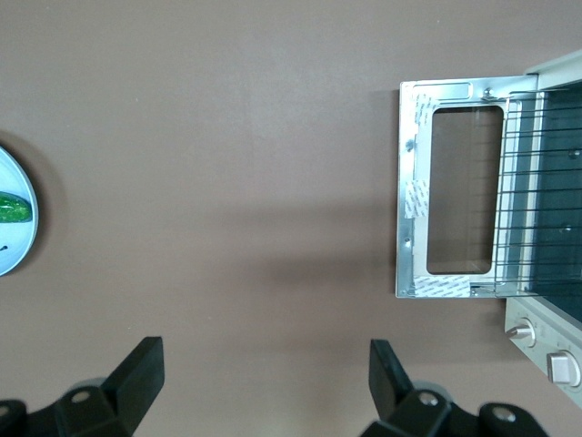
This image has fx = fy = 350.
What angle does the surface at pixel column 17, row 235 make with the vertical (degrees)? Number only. 78
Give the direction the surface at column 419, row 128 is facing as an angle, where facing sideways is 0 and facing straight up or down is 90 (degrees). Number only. 89
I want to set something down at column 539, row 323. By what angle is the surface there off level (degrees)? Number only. 86
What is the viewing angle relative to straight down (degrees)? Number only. 12
